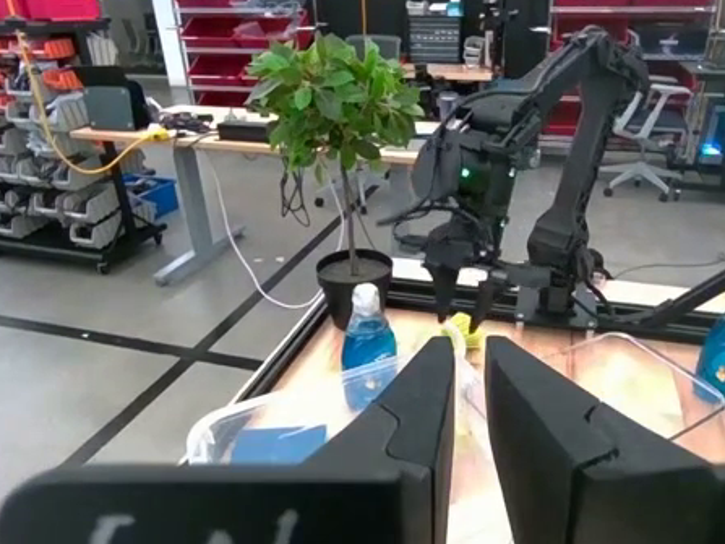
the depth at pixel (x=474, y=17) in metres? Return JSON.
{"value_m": 4.41}

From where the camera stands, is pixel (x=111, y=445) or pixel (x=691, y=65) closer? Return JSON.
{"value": "pixel (x=111, y=445)"}

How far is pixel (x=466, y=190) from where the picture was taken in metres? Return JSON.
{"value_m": 0.56}

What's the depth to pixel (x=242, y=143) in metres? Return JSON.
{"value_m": 2.25}

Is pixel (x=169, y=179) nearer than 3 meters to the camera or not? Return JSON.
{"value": false}

